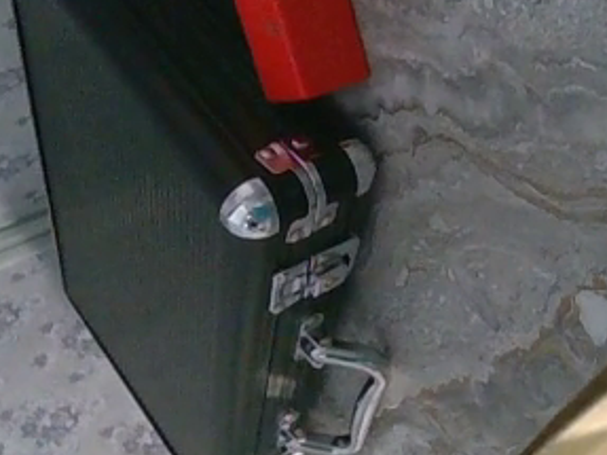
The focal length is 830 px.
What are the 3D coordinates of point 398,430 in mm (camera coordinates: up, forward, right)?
(-101, 405, 47)

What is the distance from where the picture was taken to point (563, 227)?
0.818 feet

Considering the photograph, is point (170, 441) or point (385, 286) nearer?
point (385, 286)

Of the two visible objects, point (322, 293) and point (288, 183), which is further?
point (322, 293)

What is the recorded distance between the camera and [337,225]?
0.32 m

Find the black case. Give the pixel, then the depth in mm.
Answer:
[149,274], 411 mm

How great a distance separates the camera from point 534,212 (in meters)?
0.26

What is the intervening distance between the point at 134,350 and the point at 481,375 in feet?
0.80

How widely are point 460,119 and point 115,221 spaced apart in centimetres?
21.0

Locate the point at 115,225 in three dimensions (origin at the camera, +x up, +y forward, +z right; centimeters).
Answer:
(0.1, 42.5, -9.1)

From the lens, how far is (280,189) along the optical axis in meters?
0.29

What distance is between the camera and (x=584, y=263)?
24.8cm

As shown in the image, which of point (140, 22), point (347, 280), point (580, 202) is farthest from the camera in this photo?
point (347, 280)

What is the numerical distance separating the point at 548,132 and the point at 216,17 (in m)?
0.17

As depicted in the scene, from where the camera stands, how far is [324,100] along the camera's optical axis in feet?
1.08

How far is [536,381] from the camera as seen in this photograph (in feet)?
0.96

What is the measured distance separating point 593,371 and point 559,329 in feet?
0.06

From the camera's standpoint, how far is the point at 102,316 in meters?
0.53
